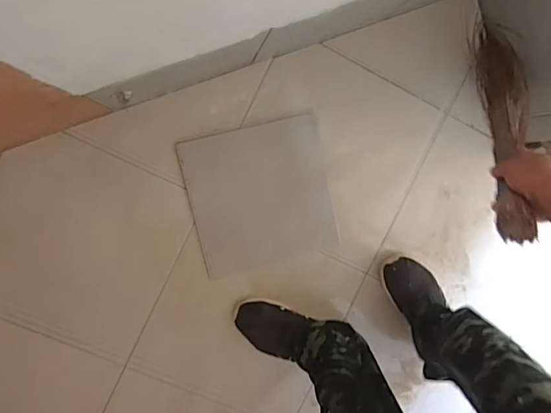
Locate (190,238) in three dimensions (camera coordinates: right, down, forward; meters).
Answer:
(-0.198, 0.075, 1.047)

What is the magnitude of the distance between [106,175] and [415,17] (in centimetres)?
79.6

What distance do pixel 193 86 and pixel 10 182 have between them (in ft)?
1.53

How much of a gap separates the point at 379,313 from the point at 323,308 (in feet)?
0.56

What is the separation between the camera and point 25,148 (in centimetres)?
98.2

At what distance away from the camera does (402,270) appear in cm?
108.3

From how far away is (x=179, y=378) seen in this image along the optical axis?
1.08 metres

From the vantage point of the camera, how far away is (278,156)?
3.457 feet

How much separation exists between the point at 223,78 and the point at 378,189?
1.488 feet

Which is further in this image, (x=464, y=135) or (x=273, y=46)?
(x=464, y=135)

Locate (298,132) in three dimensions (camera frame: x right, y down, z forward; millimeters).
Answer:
(54, -172, 1046)

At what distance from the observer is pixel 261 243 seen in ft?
3.55

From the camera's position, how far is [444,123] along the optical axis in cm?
110.9

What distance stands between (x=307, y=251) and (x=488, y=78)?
58.5 cm

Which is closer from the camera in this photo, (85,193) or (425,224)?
(85,193)

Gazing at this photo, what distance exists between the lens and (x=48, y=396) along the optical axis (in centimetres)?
107.5

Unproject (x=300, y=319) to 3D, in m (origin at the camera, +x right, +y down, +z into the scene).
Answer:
(0.054, 0.250, 1.007)

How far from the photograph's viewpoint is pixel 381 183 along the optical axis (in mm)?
1109

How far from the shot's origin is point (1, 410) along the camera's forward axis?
41.84 inches

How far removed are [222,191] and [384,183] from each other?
0.40 m
